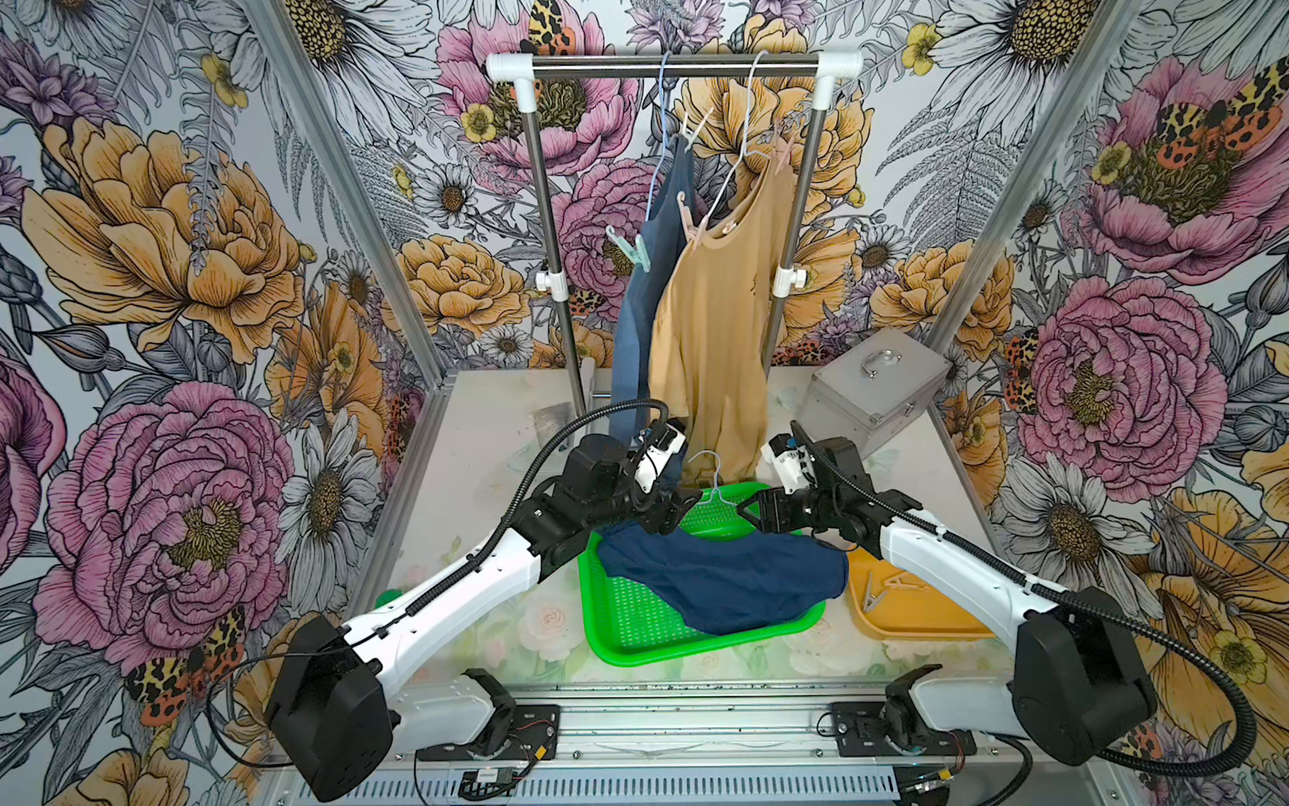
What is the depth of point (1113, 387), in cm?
75.4
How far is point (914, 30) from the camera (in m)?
0.763
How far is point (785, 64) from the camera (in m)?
0.594
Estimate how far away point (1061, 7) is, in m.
0.738
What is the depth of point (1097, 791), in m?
0.715
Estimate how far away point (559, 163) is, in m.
0.903
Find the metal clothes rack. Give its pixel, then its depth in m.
(524, 70), 0.590 m
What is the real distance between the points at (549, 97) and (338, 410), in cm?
64.0
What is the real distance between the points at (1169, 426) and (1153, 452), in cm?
4.2
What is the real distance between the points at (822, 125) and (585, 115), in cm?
40.2
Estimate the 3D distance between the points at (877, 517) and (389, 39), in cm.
97.0
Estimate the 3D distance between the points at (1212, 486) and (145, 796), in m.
1.287
